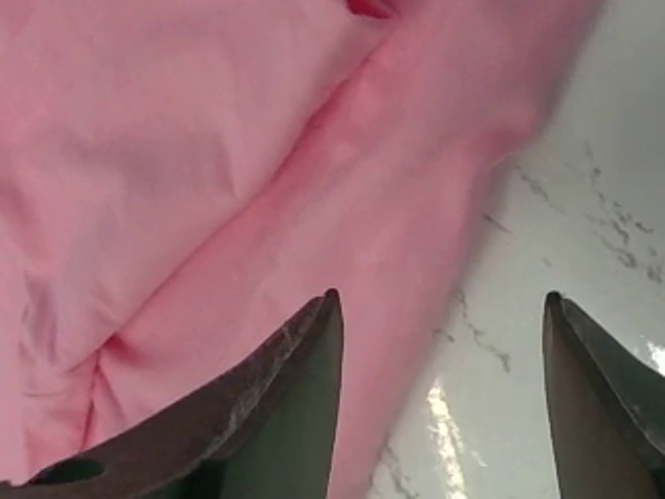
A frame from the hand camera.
<question>Tell me the distance between the camera and the pink cloth at (211, 82). Measure in centimetres.</question>
<answer>About 22.0 cm</answer>
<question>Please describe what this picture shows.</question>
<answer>The picture shows a piece of pink fabric lying on a white, marble-patterned surface, with two dark gripper fingers in the foreground.</answer>
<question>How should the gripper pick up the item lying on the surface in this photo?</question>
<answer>It should gently pinch a raised part of the pink fabric and lift it slowly.</answer>
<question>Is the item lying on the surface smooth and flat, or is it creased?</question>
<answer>It is creased, with visible folds and wrinkles.</answer>
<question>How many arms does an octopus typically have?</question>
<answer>An octopus typically has eight arms.</answer>
